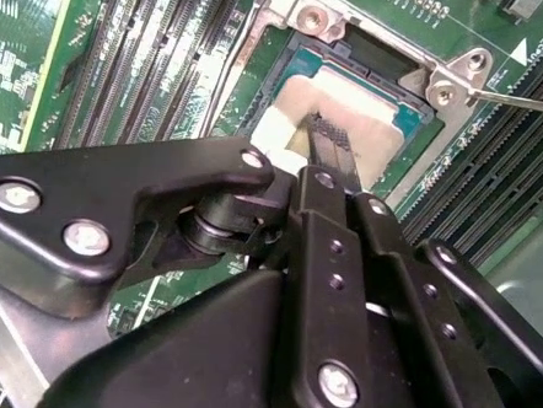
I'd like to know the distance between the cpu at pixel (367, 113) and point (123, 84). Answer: roughly 0.076 m
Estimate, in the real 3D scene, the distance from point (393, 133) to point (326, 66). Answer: roughly 0.030 m
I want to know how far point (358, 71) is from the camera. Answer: roughly 0.144 m
